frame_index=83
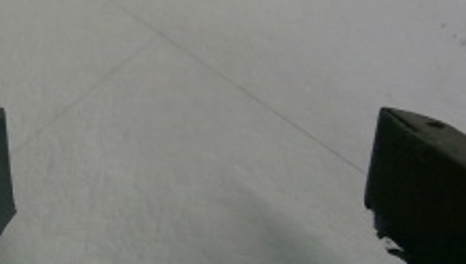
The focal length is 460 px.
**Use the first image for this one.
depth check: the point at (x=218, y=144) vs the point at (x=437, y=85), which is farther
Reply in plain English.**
The point at (x=437, y=85) is further away.

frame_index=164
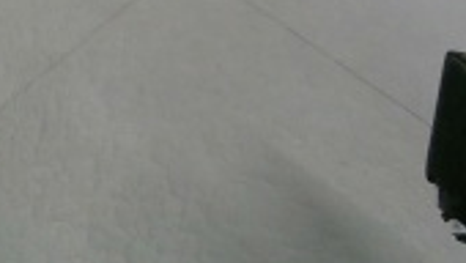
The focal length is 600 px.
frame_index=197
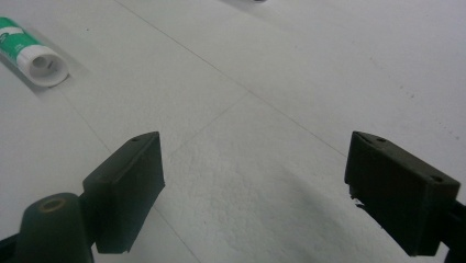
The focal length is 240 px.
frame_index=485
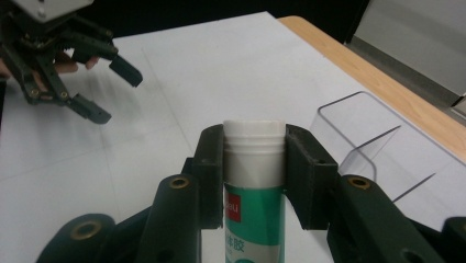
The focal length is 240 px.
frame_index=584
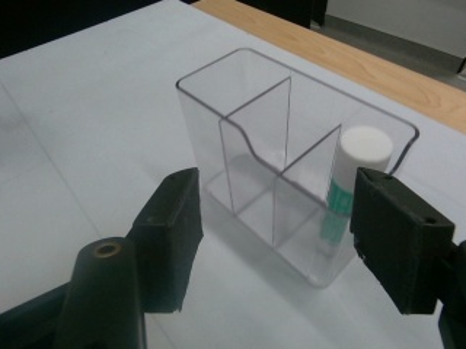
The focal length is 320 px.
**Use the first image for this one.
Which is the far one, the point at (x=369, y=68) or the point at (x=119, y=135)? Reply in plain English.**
The point at (x=369, y=68), it's more distant.

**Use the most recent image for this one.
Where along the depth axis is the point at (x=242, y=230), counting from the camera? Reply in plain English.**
Looks like 0.240 m.

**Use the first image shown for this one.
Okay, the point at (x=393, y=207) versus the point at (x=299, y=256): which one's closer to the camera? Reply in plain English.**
The point at (x=393, y=207) is nearer.

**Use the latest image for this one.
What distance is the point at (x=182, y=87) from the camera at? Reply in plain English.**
That's 0.198 m.

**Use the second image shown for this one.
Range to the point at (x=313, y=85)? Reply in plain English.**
Estimated at 0.150 m.

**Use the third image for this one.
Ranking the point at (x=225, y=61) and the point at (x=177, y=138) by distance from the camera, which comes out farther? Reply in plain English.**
That would be the point at (x=225, y=61).

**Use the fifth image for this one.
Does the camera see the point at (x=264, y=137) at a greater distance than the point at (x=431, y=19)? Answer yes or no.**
no

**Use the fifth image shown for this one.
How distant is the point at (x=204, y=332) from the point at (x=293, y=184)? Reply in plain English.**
0.110 m

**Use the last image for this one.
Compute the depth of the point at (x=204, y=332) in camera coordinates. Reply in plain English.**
Looks like 0.195 m.

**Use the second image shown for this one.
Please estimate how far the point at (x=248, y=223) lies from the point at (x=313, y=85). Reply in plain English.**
approx 0.039 m

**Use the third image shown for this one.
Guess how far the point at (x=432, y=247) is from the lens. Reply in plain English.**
The point at (x=432, y=247) sits about 0.066 m away.

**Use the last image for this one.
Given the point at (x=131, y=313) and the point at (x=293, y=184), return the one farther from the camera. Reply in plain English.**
That would be the point at (x=293, y=184).

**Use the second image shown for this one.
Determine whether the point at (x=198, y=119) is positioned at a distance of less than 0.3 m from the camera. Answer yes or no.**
yes

